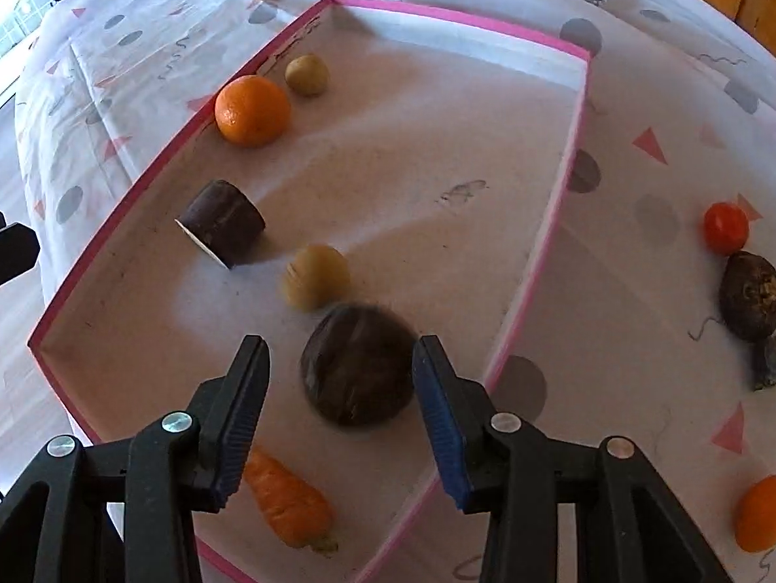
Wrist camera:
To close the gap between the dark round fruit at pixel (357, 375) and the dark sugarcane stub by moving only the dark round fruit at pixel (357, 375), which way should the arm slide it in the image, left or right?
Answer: left
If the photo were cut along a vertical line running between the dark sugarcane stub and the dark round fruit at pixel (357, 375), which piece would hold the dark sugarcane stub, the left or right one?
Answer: left
